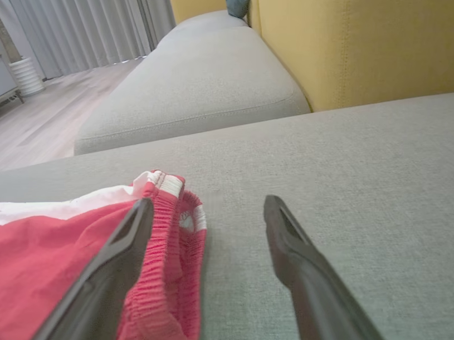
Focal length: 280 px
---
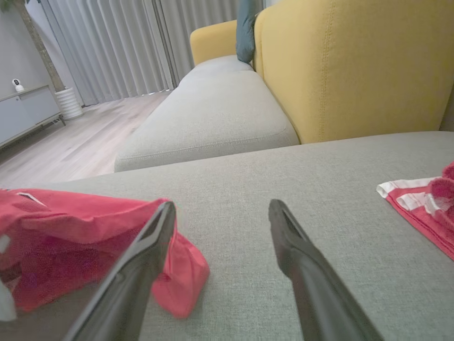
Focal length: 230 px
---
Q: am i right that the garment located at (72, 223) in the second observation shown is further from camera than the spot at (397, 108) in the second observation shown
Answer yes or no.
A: no
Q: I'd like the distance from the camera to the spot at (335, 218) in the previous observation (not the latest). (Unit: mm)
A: 220 mm
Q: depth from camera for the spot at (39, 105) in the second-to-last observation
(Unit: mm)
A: 2472 mm
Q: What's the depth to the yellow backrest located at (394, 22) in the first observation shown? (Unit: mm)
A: 447 mm
